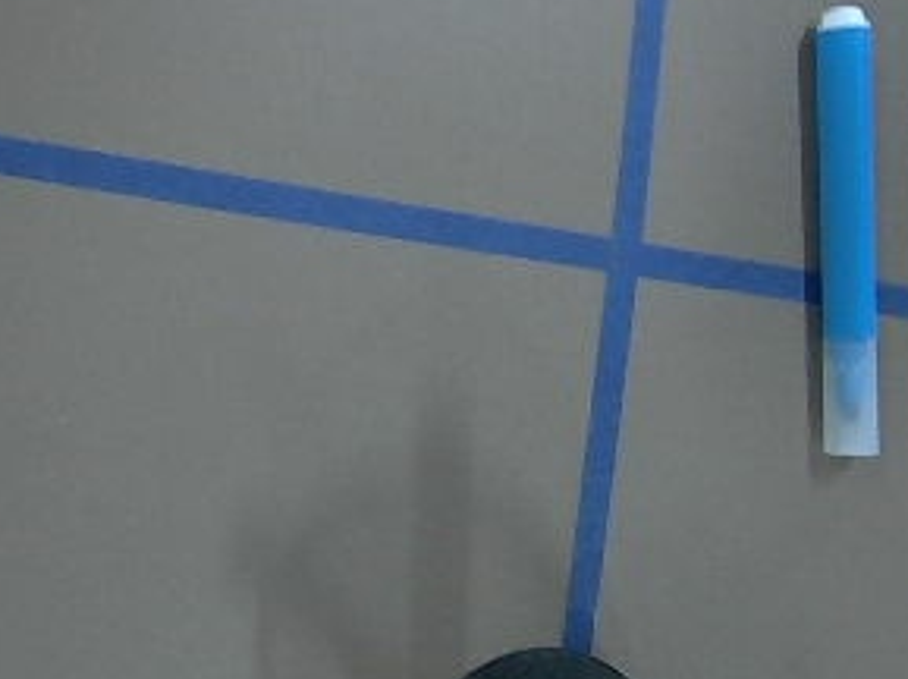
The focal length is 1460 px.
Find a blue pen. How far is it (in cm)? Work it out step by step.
Pixel: (843, 29)
Endpoints: (843, 7), (852, 453)
Size in pixels = sqrt((852 - 843)**2 + (453 - 7)**2) = 446 px
Physical size ~ 13.1 cm
Depth = focal length * physical size / size in pixels = 1460 * 13.1 / 446 = 42.9 cm
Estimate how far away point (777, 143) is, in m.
0.434
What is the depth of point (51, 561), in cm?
37.1
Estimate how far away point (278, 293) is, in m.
0.389
